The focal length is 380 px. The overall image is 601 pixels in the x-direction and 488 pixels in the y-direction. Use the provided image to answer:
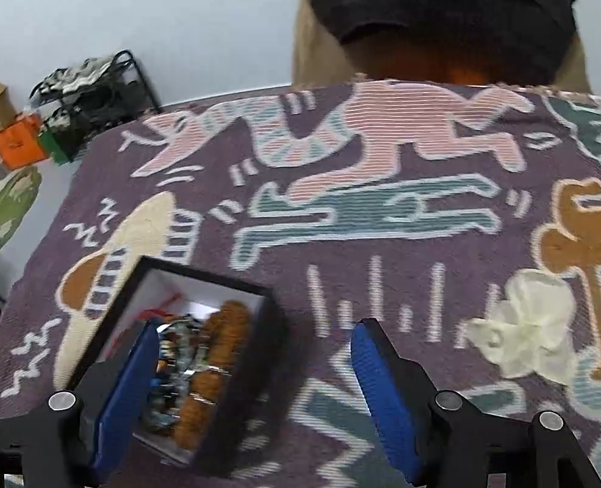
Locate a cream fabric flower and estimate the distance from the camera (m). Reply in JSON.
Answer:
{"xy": [532, 327], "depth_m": 0.202}

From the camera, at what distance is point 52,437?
5.7 centimetres

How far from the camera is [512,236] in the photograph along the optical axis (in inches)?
10.60

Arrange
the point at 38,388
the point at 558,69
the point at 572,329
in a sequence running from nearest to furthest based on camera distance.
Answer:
the point at 572,329
the point at 38,388
the point at 558,69

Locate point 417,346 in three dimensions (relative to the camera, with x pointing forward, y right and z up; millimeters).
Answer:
(236, 79, -68)

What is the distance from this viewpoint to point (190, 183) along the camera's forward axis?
1.244 ft

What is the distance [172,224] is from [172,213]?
0.016 m

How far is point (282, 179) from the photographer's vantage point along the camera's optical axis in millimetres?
355

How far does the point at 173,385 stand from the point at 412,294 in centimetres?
17.3

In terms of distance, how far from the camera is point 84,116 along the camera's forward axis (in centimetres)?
160.8

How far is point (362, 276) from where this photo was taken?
276mm

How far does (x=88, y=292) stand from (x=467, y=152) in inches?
15.24

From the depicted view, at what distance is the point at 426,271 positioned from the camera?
10.59 inches

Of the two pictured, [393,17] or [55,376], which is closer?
[55,376]

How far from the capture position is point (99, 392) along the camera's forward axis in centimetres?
7.5

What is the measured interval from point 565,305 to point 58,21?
2.150m

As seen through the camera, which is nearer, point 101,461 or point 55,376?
point 101,461

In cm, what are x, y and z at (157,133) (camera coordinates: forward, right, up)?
(43.2, -17.7, 13.9)
